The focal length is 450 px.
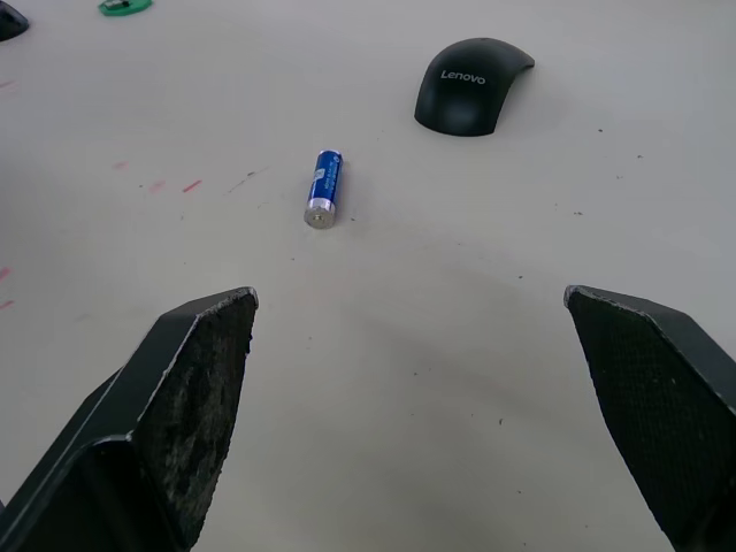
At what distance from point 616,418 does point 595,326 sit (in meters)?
0.018

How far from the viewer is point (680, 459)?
6.5 cm

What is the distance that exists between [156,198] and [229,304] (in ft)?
0.590

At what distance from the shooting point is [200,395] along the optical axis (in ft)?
0.230

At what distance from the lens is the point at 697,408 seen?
0.202 ft

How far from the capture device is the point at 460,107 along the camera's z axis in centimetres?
25.2

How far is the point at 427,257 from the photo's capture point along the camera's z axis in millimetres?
196

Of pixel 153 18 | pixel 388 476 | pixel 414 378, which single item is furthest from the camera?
pixel 153 18

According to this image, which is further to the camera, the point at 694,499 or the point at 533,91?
the point at 533,91

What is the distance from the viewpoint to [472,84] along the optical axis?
0.813 ft

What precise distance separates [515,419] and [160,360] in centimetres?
9.4

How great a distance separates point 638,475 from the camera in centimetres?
7.5

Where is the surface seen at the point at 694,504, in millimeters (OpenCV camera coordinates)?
(46, 33, 63)

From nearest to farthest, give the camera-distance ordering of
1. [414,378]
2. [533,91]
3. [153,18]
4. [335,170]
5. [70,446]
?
[70,446] → [414,378] → [335,170] → [533,91] → [153,18]

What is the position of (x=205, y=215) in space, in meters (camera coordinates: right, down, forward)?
(-0.082, -0.029, 0.225)

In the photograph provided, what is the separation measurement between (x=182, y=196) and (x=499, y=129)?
180mm

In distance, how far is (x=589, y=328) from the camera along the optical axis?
0.305 ft

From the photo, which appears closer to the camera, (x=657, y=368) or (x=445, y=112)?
(x=657, y=368)

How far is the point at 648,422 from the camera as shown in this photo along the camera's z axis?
0.238ft

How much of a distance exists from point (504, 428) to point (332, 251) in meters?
0.110

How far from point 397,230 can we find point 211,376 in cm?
14.4

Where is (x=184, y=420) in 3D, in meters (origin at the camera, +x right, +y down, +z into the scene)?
(-0.027, 0.021, 0.065)

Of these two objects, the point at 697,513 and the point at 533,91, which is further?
the point at 533,91
